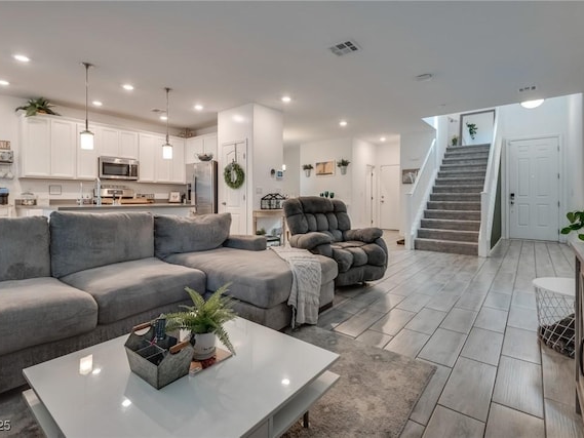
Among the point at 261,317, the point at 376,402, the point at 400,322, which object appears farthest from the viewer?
the point at 400,322

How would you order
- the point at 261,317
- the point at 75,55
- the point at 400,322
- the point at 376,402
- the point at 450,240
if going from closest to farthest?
the point at 376,402, the point at 261,317, the point at 400,322, the point at 75,55, the point at 450,240

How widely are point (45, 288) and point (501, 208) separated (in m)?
8.59

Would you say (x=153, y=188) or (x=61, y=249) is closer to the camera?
(x=61, y=249)

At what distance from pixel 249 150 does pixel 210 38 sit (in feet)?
7.52

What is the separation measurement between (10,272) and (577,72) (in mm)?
6332

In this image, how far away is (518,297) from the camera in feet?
10.8

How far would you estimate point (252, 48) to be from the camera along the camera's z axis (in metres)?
3.37

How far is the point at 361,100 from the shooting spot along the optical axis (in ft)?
17.2

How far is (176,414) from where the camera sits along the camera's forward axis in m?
0.97

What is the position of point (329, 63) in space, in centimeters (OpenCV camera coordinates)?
(46, -189, 374)

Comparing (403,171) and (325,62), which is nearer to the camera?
(325,62)

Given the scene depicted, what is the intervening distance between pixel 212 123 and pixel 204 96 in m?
1.70

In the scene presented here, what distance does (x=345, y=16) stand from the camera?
110 inches

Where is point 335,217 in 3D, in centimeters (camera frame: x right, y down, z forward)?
(56, -1, 404)

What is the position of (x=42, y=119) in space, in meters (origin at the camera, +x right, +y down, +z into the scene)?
(-4.02, -1.61, 4.81)

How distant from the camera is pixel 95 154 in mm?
5472

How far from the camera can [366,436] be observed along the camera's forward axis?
137 centimetres

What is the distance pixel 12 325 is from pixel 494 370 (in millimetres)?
2713

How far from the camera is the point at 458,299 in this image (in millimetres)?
3268

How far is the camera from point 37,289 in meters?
1.80

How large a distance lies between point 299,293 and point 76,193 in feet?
17.1

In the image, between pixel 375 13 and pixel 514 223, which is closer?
pixel 375 13
